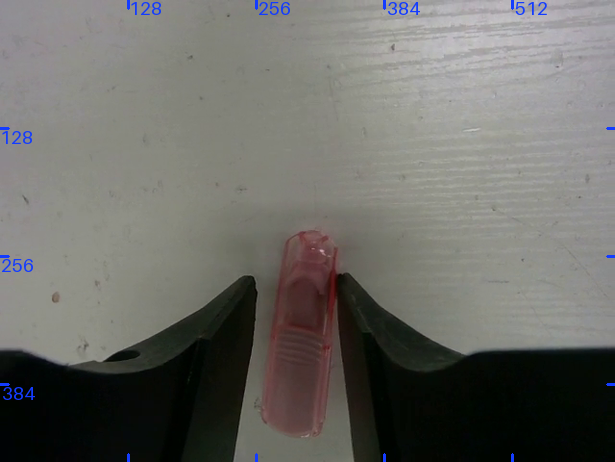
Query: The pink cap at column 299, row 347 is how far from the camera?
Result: About 15 centimeters
